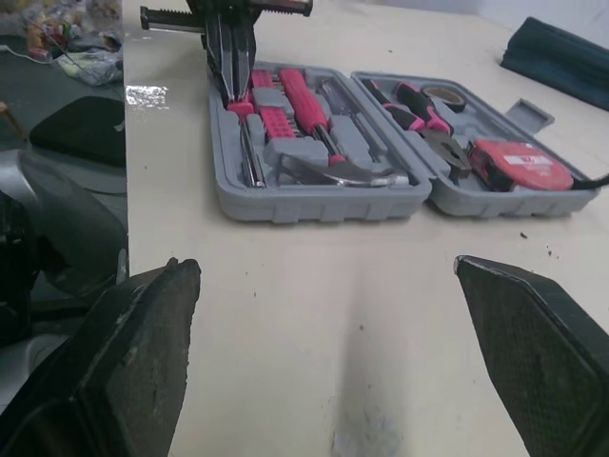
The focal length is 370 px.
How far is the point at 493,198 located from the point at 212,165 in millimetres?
167

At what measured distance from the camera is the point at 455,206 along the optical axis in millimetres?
218

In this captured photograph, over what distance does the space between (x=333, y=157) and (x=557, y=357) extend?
7.14 inches

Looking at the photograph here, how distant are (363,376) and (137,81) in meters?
0.280

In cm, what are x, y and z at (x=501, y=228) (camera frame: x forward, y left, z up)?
(22.4, -12.1, 0.2)

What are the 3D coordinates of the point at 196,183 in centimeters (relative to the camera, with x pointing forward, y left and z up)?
(20.9, 5.9, 2.7)

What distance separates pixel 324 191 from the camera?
189 millimetres

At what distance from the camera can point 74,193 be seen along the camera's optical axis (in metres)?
0.396

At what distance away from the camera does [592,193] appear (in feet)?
0.776

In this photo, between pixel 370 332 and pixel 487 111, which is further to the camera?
pixel 487 111

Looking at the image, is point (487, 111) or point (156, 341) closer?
point (156, 341)

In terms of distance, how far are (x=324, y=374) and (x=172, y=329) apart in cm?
7.4

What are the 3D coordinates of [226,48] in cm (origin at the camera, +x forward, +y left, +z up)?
(26.2, 5.3, 12.9)

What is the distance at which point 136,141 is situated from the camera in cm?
23.1

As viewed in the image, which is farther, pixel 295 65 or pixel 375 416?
pixel 295 65

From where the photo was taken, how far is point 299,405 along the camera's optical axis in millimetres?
125

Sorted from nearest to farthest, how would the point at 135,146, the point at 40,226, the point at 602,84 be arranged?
1. the point at 135,146
2. the point at 40,226
3. the point at 602,84

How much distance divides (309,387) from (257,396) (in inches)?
0.73

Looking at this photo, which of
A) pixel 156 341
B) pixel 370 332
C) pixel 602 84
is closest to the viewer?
pixel 156 341

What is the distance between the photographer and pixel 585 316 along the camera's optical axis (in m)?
0.064

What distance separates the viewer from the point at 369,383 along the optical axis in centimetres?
13.5

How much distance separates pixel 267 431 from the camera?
117 millimetres

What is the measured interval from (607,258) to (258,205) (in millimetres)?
207
